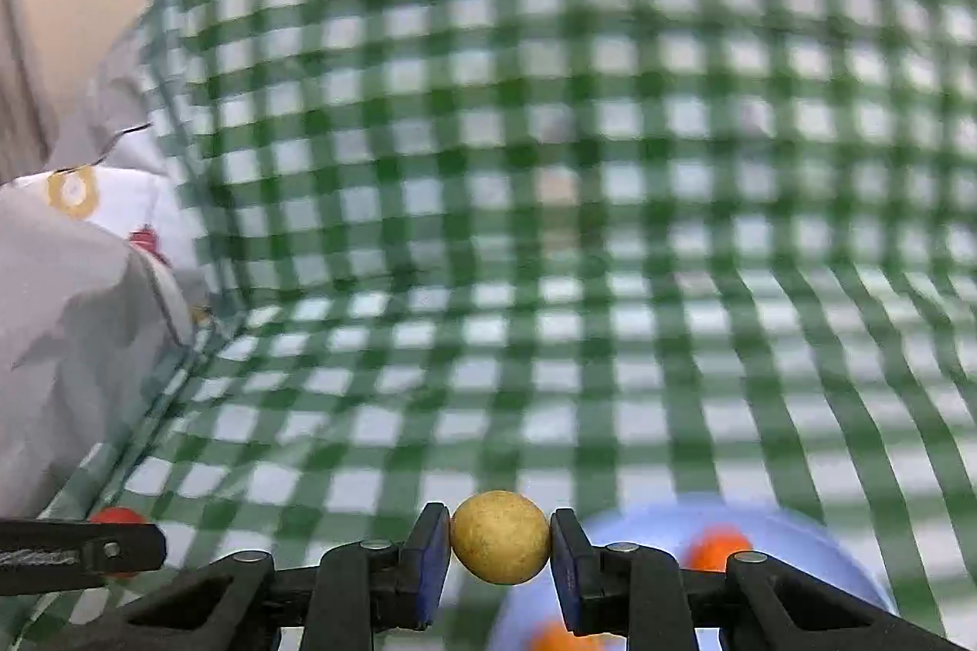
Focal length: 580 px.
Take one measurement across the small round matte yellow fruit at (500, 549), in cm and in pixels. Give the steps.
Physical size ≈ 2.4 cm
Edges: (500, 490), (500, 584)
Size in the image = 584 - 490 = 94 px
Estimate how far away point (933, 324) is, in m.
0.39
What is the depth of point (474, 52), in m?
0.44
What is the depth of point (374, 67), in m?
0.46
